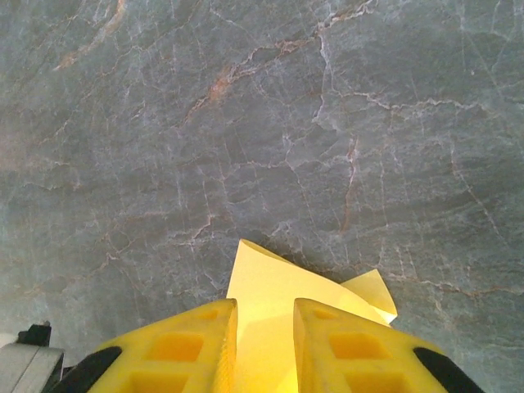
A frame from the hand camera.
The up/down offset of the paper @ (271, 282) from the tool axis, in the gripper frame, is 4 cm down.
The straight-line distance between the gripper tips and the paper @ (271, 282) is 7 cm.
